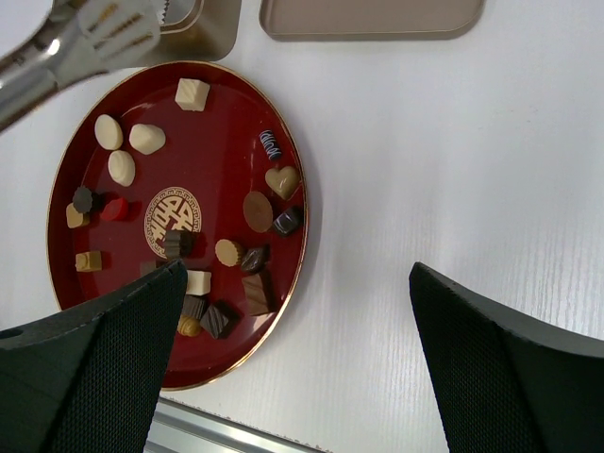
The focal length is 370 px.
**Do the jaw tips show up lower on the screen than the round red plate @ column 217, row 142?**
Yes.

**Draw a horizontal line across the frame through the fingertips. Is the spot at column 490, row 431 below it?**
Yes.

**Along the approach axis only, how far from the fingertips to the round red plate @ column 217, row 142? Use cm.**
20.0 centimetres.

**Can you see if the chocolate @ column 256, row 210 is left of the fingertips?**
Yes.

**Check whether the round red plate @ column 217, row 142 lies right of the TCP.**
No.

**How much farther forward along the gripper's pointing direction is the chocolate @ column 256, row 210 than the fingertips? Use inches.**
4.9 inches.

